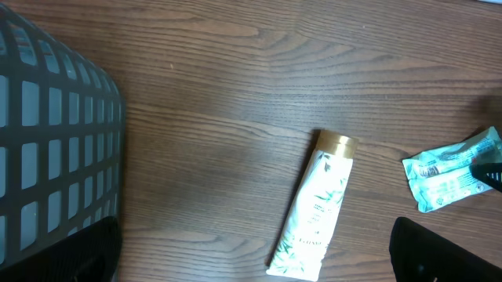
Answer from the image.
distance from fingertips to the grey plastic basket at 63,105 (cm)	16.7
